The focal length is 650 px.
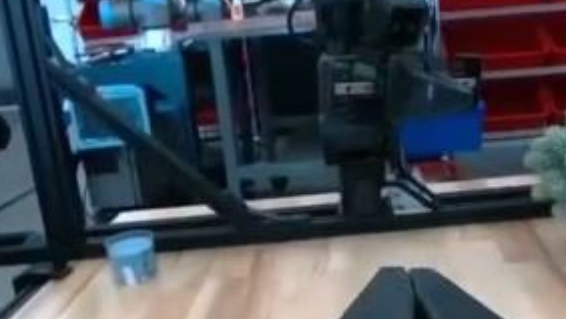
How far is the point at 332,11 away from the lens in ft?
2.09

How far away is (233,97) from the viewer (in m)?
2.70

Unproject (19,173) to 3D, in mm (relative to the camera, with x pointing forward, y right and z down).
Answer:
(4058, -1559, 87)

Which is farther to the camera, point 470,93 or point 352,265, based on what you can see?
point 352,265

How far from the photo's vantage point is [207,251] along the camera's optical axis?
0.75 meters

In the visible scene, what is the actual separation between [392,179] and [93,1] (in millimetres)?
1929

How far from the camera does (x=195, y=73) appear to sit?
2634 millimetres

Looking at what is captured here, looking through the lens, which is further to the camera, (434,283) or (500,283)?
(500,283)

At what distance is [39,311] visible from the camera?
25.44 inches

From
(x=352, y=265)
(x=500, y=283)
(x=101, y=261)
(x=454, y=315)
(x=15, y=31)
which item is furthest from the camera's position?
(x=101, y=261)

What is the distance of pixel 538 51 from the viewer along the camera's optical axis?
2.66m

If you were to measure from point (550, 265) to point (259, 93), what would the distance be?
7.129ft

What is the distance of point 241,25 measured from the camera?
2325 millimetres

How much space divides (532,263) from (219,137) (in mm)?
2104

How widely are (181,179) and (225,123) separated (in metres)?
1.76

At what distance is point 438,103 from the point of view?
59.3cm

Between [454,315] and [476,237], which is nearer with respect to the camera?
[454,315]

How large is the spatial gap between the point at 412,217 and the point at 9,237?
1.582ft

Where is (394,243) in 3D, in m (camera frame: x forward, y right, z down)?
(0.705, 0.122, 0.092)

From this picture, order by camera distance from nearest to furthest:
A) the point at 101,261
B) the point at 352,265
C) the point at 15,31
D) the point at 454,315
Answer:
the point at 454,315, the point at 352,265, the point at 15,31, the point at 101,261

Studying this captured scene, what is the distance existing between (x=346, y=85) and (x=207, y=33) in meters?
1.76

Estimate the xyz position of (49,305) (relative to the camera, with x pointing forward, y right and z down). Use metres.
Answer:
(0.660, -0.227, 0.144)

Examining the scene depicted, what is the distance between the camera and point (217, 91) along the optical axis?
2.46 m
